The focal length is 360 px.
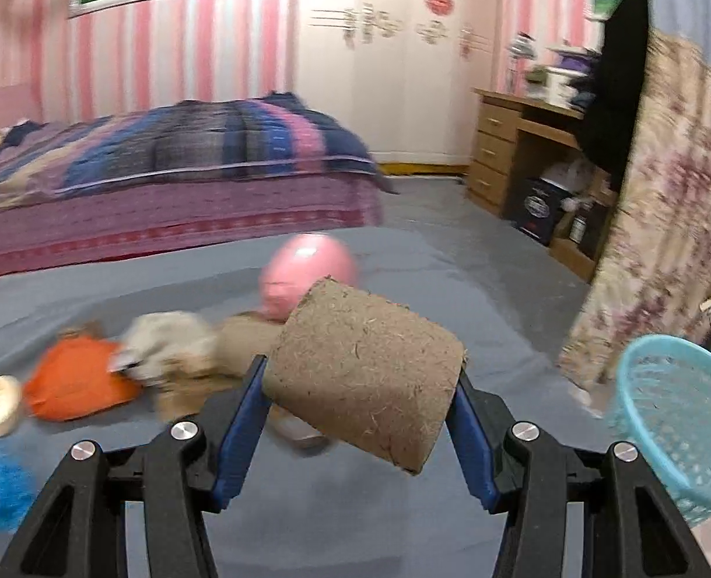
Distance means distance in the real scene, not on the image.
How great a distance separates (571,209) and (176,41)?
2934 millimetres

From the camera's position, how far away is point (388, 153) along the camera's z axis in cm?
249.7

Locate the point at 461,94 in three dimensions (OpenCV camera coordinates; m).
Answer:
(0.809, -1.472, 2.371)

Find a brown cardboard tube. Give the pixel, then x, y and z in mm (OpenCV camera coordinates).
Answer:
(365,375), at (3, 26, 104)

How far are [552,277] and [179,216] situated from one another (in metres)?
1.496

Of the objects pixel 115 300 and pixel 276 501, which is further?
pixel 115 300

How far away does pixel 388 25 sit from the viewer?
1.965 m

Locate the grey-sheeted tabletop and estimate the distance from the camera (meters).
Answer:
(411, 282), 0.394 meters

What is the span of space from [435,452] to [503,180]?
1993 mm

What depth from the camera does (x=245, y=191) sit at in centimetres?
98.2

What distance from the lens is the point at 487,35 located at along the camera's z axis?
2.155 metres

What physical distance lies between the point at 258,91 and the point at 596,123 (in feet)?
7.915

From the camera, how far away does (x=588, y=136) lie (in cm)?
113.6

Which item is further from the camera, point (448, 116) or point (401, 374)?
point (448, 116)

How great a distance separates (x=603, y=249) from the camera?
4.304 feet

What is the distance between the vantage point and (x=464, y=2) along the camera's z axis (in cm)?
196.4

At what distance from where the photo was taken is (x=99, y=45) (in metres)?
1.784

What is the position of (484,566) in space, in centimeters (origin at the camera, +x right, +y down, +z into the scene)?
(7.5, 16.3, 15.4)

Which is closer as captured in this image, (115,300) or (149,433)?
(149,433)
